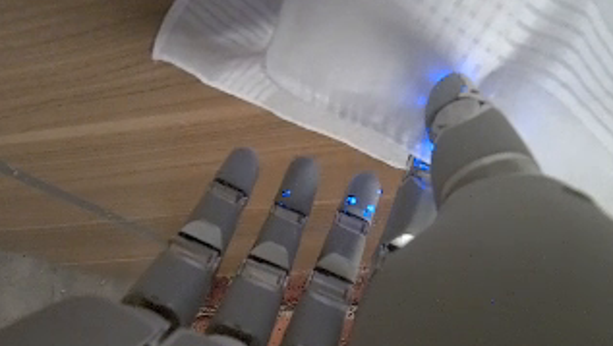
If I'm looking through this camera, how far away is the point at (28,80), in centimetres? 25.1 cm
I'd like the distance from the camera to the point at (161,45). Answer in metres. 0.223 m
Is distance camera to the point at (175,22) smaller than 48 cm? Yes
